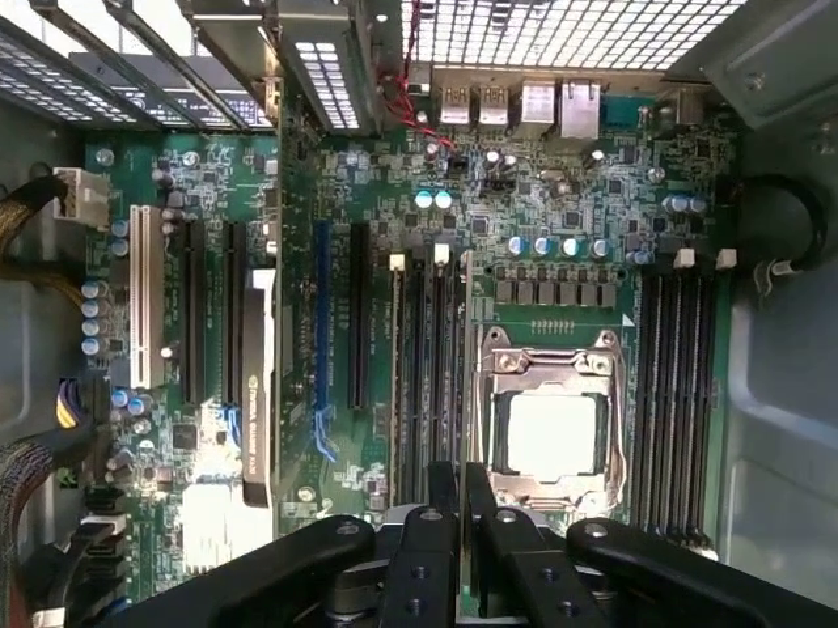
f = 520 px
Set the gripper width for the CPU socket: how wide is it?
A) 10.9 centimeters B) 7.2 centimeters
B
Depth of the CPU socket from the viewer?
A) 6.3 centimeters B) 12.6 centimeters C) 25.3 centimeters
C
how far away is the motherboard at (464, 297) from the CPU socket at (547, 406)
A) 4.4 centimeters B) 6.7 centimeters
B
